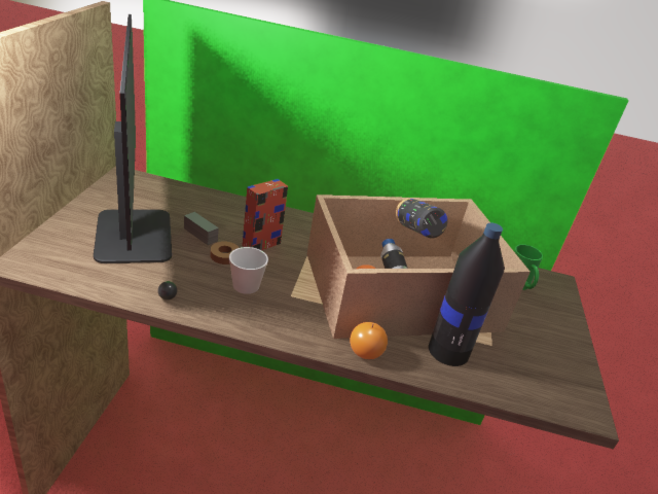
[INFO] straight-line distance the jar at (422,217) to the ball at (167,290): 0.56 metres
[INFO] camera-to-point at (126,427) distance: 1.95 metres
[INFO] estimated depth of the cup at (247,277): 1.23 metres
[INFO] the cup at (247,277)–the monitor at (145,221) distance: 0.36 metres
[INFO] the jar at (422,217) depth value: 1.25 metres
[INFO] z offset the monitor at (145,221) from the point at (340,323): 0.25 metres
